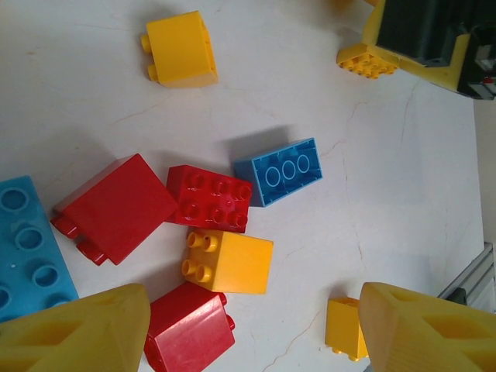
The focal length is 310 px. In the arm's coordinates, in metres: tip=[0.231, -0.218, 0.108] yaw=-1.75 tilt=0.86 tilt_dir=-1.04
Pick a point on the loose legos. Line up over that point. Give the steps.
Loose legos: at (229, 262)
Going straight down, the gripper lands at: (139, 261)
Gap right in the picture ~ 0.037 m
Gap up in the picture ~ 0.000 m
Picture right, in the arm's axes = (cos(yaw), sin(yaw)) = (cos(-1.75), sin(-1.75)) = (-0.178, -0.984)
Picture up, in the arm's axes = (-sin(yaw), cos(yaw)) = (0.984, -0.178)
Move = gap right * picture right + gap up * picture up = 0.037 * (-0.178, -0.984) + 0.000 * (0.984, -0.178) = (-0.007, -0.036) m
Goal = tip + move = (0.231, -0.218) + (-0.007, -0.036) = (0.224, -0.254) m
Distance to move = sqrt((-0.007)**2 + (-0.036)**2) = 0.037 m
Lined up already (within 0.02 m)? 0.037 >= 0.02, so no
